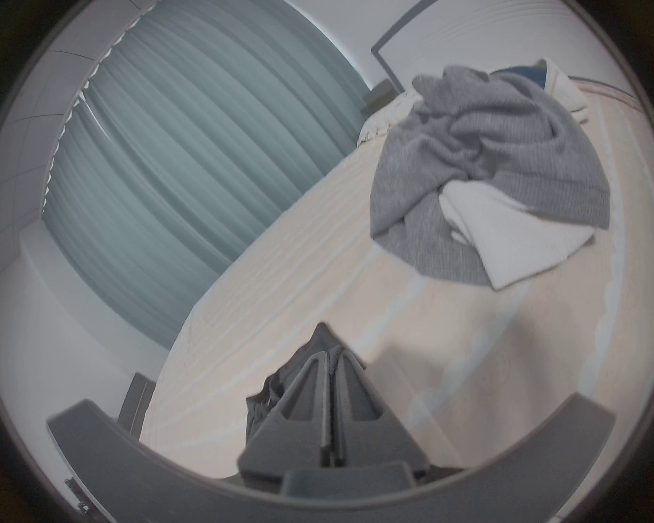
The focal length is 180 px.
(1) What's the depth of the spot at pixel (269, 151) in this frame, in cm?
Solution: The depth is 103.7 centimetres.
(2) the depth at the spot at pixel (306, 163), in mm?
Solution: 1124 millimetres.
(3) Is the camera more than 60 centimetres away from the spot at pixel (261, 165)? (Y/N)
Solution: Y
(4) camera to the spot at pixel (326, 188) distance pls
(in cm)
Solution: Around 67.1 centimetres.
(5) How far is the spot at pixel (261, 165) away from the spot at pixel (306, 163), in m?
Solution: I get 0.309 metres.
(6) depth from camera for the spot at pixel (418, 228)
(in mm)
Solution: Somewhere near 148 millimetres.
